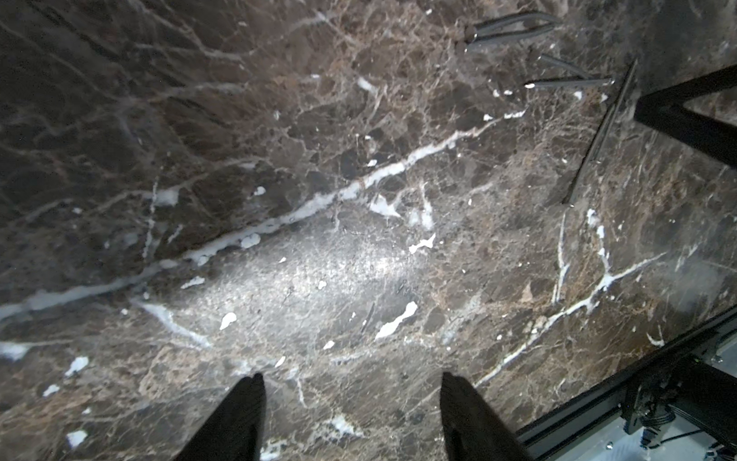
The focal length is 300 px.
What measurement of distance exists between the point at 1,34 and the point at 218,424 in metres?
0.122

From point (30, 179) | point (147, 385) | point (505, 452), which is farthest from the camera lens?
point (147, 385)

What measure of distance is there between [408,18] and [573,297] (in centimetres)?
24.6

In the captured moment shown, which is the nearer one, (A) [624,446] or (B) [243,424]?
(B) [243,424]

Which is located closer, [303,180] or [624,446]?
[303,180]

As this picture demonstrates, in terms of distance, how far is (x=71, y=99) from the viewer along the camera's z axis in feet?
0.306

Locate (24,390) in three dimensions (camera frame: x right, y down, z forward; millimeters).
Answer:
(-127, 55, 108)

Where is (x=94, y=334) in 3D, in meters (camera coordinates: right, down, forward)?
(-0.106, 0.038, 0.114)

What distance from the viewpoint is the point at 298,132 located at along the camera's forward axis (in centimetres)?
12.9

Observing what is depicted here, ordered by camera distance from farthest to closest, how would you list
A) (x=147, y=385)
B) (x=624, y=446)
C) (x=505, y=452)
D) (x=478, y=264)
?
(x=624, y=446)
(x=478, y=264)
(x=147, y=385)
(x=505, y=452)

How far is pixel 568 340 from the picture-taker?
0.916 ft

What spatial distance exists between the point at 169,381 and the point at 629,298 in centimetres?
38.8

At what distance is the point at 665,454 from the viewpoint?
46.9cm

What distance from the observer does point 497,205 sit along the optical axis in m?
0.196

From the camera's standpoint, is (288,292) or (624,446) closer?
(288,292)

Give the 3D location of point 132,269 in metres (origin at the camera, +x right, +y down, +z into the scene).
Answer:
(-0.091, 0.014, 0.114)

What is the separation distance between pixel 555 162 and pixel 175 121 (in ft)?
0.732

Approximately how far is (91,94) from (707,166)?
1.589 feet

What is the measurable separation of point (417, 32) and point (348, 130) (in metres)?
0.055

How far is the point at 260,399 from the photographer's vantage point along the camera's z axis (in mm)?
95

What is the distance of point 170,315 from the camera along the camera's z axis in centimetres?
12.5

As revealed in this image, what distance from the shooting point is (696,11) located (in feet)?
0.795

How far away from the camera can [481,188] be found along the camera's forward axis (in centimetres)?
18.6
